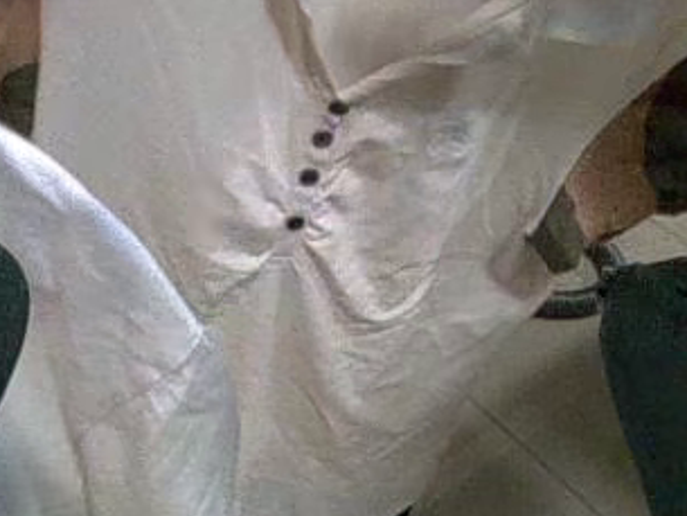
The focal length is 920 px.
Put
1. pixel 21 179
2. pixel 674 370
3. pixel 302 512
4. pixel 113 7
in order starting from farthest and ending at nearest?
pixel 302 512 → pixel 113 7 → pixel 21 179 → pixel 674 370

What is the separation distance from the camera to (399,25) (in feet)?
1.517

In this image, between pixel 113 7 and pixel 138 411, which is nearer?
pixel 138 411

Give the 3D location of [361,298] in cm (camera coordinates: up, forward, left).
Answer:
(-2.2, 52.6, -0.8)

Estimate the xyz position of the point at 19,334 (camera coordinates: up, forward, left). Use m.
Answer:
(-0.009, 0.100, 0.037)

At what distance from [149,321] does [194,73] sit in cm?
19.9

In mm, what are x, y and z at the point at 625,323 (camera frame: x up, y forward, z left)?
(-7, 102, -29)

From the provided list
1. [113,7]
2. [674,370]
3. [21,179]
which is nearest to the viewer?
[674,370]

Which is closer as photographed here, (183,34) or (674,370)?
(674,370)

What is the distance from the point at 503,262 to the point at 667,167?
0.317ft

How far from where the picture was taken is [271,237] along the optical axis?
0.508 meters

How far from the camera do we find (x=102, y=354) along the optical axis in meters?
0.286

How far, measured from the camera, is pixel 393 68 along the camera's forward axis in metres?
0.462

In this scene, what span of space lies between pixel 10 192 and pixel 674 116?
13.58 inches

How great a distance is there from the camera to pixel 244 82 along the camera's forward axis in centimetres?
45.6

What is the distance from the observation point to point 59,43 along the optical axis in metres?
0.434

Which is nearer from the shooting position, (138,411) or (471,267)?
(138,411)

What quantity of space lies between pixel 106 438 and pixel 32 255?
0.081 metres

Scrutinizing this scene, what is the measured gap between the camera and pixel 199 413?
0.313m

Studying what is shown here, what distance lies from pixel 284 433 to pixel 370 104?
22.3 centimetres

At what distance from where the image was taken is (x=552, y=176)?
1.579 ft

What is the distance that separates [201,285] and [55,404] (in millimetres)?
227

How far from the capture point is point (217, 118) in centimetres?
46.3
